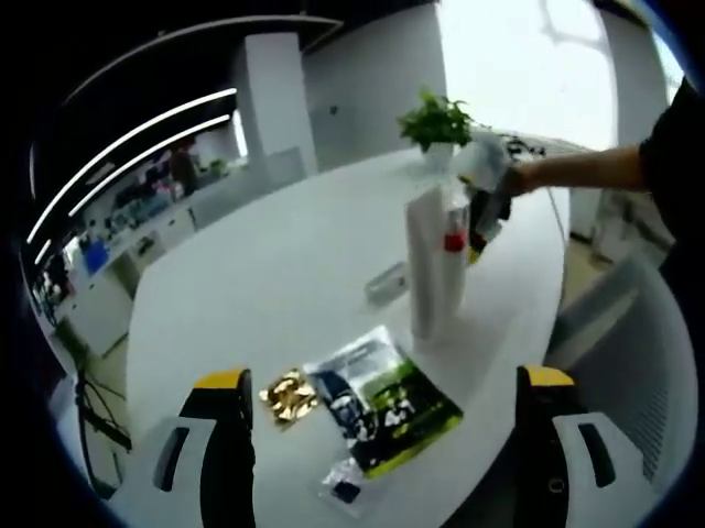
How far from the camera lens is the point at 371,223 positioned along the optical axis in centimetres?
56.4

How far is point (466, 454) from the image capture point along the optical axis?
160 mm

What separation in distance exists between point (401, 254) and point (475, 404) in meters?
0.30

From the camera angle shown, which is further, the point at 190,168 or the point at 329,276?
the point at 190,168

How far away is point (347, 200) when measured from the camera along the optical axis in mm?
736

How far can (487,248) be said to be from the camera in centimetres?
42.4

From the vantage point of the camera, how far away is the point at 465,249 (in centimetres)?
23.3

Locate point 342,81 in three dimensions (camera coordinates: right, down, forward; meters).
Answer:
(-0.411, -2.385, 2.214)

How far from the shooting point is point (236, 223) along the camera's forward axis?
76.2 cm

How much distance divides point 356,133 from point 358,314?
9.647 feet

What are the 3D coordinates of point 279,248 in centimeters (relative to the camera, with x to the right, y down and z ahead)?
(-23.2, -5.6, 53.5)

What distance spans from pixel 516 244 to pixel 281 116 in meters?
2.71

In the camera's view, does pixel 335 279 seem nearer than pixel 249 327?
No

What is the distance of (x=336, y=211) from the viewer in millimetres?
667

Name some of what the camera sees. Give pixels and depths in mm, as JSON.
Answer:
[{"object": "white table", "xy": [274, 275], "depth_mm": 444}, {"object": "green-and-dark-blue sachet", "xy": [382, 400], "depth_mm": 221}, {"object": "gold packet", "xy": [284, 393], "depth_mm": 240}]

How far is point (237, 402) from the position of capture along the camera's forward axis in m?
0.07

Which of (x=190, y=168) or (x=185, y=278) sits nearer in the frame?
(x=185, y=278)

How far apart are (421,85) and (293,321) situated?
2565 millimetres
